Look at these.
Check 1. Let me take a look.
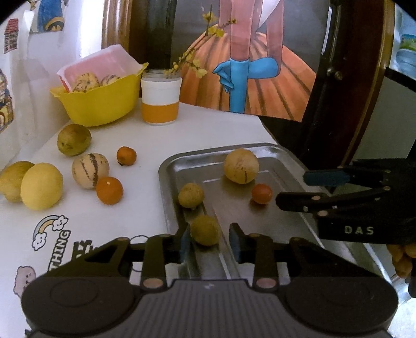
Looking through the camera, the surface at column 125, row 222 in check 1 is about 187 millimetres away.
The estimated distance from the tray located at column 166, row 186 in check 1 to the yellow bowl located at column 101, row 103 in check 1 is 217 millimetres.
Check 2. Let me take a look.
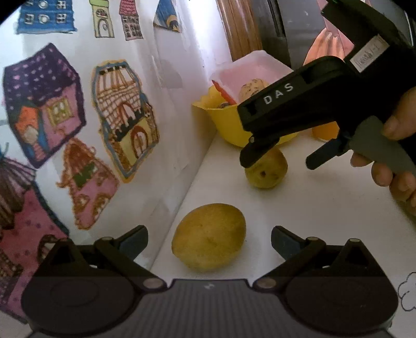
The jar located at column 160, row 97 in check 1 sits 332 millimetres from the camera.
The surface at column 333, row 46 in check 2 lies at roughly 420 millimetres from the camera.
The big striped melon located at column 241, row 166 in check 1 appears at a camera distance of 232 millimetres.
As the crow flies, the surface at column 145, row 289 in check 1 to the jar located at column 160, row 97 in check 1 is 346 millimetres.
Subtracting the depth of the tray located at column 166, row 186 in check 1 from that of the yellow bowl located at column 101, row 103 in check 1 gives 66 millimetres.
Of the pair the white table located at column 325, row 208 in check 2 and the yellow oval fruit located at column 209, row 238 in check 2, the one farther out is the white table.
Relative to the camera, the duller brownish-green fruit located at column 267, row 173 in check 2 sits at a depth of 202 millimetres.
